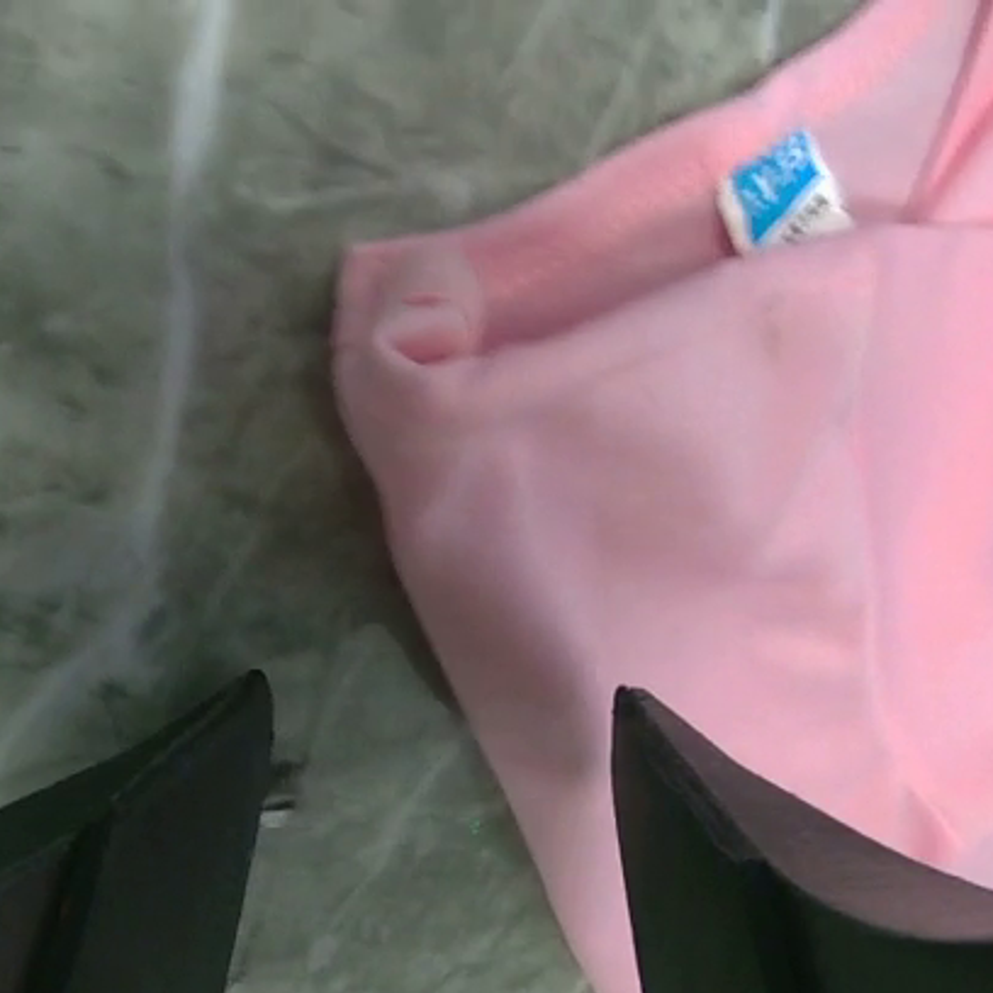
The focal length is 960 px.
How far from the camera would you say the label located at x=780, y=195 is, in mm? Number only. 177
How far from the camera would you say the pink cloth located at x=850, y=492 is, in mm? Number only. 195
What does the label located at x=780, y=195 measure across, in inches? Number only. 0.7
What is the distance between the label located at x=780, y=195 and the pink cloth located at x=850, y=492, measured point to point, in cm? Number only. 6.0
